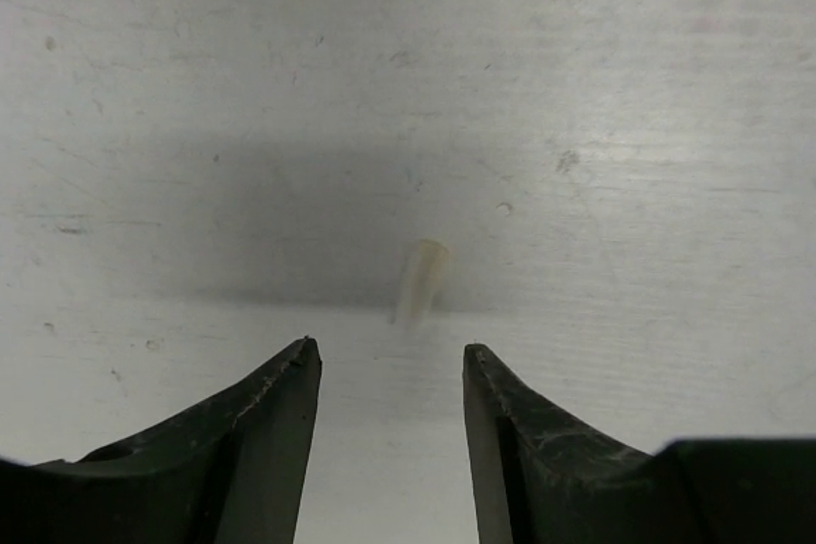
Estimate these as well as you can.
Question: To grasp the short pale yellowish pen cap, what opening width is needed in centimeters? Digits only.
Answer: 1.2

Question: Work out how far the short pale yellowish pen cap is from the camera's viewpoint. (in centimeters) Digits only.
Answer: 16.6

